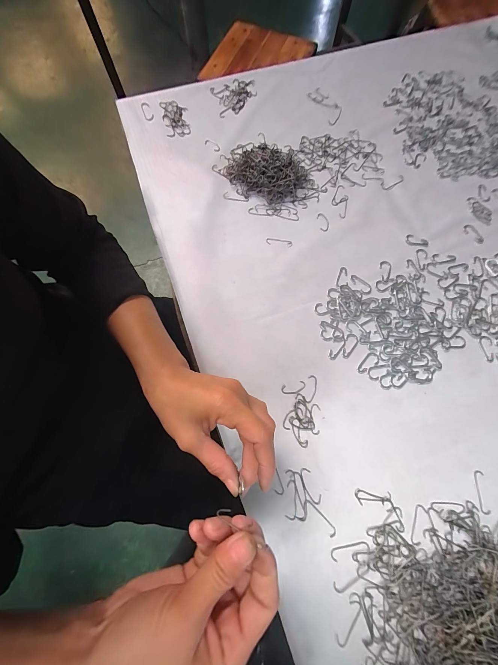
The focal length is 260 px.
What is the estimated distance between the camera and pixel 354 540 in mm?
289

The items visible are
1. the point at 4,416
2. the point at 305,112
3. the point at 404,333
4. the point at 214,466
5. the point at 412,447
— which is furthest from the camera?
the point at 305,112

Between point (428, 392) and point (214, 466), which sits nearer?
point (214, 466)

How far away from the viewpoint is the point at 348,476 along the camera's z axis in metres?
0.309

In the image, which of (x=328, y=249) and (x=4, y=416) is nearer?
(x=4, y=416)

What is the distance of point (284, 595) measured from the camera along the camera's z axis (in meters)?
0.271

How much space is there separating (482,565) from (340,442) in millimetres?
188

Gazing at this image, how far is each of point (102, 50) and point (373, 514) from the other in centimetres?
141.9

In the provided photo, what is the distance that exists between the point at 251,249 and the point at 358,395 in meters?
0.262

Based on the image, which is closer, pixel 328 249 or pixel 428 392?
pixel 428 392

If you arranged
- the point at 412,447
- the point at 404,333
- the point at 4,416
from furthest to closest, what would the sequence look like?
the point at 404,333, the point at 412,447, the point at 4,416

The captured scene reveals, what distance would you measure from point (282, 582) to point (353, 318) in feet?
1.058

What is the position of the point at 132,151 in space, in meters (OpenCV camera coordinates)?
(-0.201, -0.313, 0.441)

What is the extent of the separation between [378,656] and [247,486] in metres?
0.253

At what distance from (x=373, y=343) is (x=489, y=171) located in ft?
1.287

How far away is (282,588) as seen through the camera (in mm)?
272

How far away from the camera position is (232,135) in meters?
0.462

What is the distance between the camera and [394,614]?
271mm

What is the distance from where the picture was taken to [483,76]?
1.645 ft

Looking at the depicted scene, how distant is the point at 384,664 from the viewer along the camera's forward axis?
0.851 ft

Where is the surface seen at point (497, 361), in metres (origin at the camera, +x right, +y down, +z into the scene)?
(0.341, 0.040, 0.350)

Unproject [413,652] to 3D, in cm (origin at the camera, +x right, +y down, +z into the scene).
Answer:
(16.8, 32.6, 26.1)

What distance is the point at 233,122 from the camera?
47.5cm
